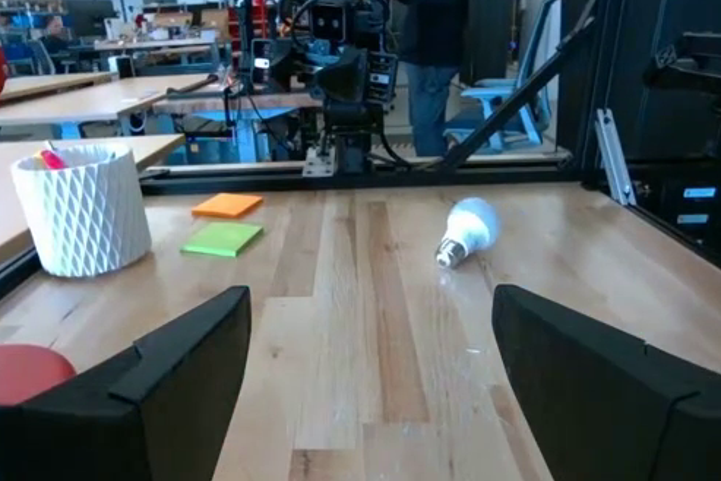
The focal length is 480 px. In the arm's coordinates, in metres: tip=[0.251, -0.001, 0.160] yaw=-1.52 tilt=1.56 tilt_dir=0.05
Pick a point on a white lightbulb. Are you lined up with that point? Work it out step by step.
White lightbulb: at (473, 225)
Going straight down, the gripper lands: below the image
Offset right in the image ≈ 0.126 m
Offset up in the image ≈ 0.365 m
Image right, in the arm's axes = (cos(yaw), sin(yaw)) = (cos(-1.52), sin(-1.52)) = (0.051, -0.999)
Image up, in the arm's axes = (-sin(yaw), cos(yaw)) = (0.999, 0.051)
Move = offset right × image right + offset up × image up = 0.126 × (0.051, -0.999) + 0.365 × (0.999, 0.051) = (0.371, -0.107) m
Goal = tip + move = (0.251, -0.001) + (0.371, -0.107) = (0.622, -0.108) m
Length of the move = √(0.371² + (-0.107)²) = 0.386 m
Lined up (within 0.02 m)? 0.386 ≥ 0.02, so no
